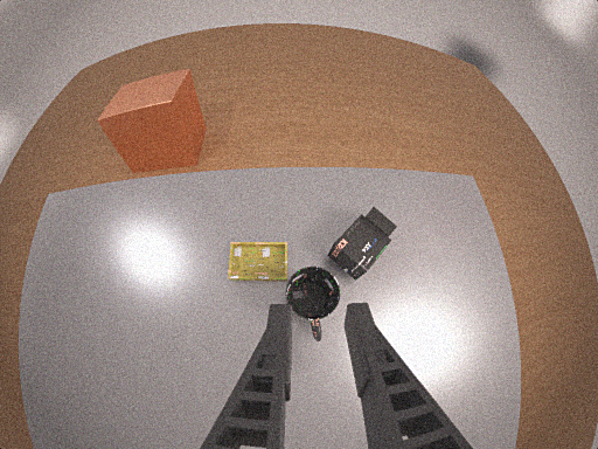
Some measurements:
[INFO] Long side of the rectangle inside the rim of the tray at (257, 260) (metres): 0.110
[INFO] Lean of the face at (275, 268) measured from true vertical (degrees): 90
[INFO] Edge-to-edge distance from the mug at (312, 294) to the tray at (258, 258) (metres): 0.016
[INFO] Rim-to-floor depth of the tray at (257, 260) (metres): 0.014
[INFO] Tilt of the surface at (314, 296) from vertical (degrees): 90
